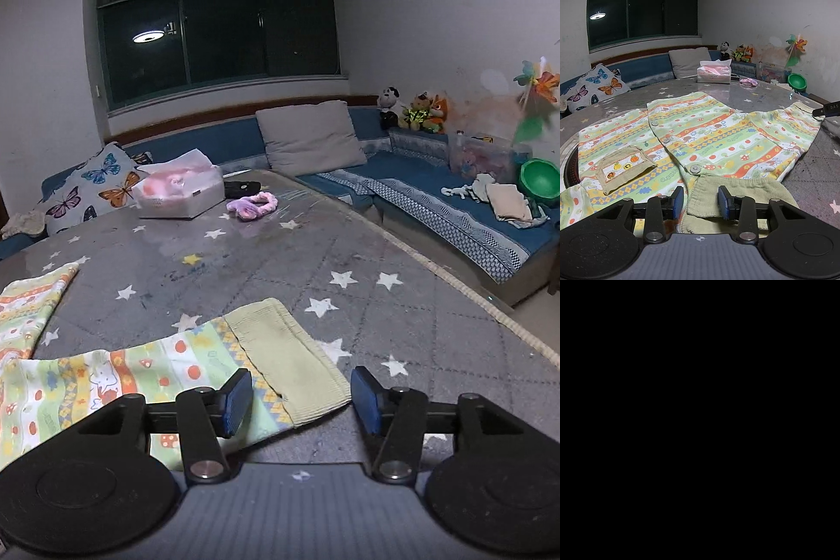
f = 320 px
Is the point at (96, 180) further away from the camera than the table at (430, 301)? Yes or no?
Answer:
Yes
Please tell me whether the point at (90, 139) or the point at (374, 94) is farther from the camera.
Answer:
point at (374, 94)
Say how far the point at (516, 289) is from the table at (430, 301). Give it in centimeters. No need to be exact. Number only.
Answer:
109
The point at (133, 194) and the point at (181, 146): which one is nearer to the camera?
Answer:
point at (133, 194)
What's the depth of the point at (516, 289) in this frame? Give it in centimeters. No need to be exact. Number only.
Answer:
97
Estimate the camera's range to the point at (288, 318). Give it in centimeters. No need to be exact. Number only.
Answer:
21
